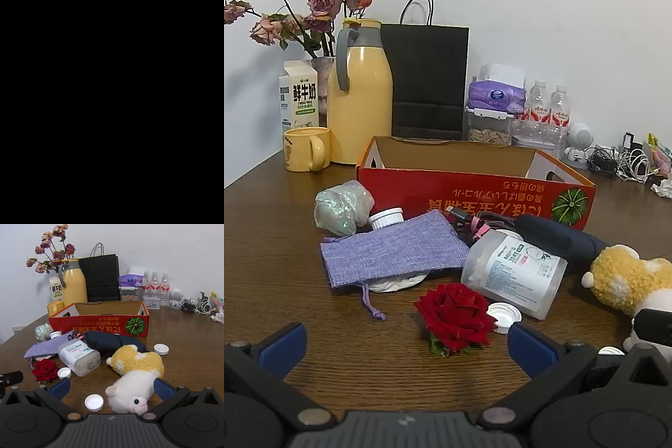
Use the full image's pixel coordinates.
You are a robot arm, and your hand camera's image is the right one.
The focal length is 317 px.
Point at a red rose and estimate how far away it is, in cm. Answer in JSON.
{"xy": [454, 315], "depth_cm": 22.0}
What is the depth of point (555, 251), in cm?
26.8
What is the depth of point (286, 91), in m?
0.63
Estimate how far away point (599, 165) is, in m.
0.79
